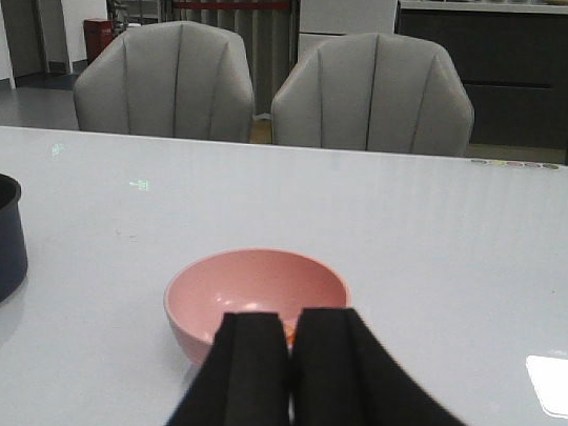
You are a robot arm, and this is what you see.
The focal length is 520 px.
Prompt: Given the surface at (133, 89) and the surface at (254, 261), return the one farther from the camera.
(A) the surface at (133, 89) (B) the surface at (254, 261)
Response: (A)

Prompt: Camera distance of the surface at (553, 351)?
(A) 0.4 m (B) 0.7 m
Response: (A)

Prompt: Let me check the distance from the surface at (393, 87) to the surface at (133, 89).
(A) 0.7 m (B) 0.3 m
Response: (A)

